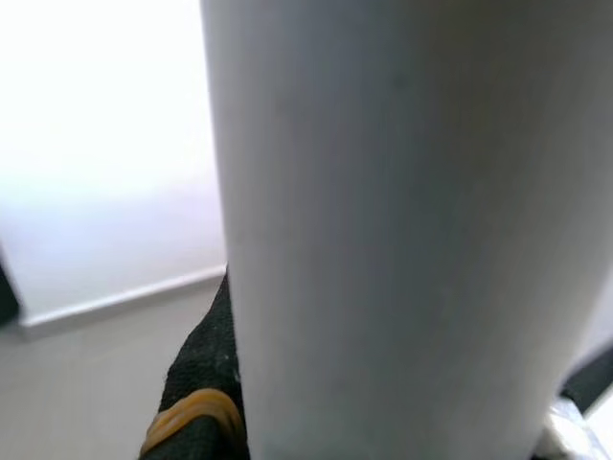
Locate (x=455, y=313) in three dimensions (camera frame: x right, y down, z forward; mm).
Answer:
(21, 13, 56)

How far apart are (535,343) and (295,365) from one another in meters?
0.039

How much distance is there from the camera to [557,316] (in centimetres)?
6.5

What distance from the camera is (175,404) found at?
69 millimetres

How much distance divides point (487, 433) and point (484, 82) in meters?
0.058

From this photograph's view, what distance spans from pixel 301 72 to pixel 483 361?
0.051m

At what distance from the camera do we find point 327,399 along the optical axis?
0.065 meters

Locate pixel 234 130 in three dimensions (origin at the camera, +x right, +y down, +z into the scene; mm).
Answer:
(-12, -15, 62)

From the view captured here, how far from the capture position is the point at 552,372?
2.67 inches

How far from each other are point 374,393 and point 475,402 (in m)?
0.017

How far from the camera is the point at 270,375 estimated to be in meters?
0.068

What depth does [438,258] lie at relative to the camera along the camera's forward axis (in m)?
0.053

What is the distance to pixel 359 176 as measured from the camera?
0.052 meters

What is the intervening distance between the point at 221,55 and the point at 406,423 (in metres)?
0.066

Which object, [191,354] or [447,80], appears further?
[191,354]

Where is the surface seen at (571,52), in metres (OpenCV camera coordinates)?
(0.034, -0.023, 0.051)

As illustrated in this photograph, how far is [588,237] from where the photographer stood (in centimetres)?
6.1

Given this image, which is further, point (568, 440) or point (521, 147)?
point (568, 440)

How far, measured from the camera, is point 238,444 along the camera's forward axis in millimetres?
71

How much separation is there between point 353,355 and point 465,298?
0.019 meters
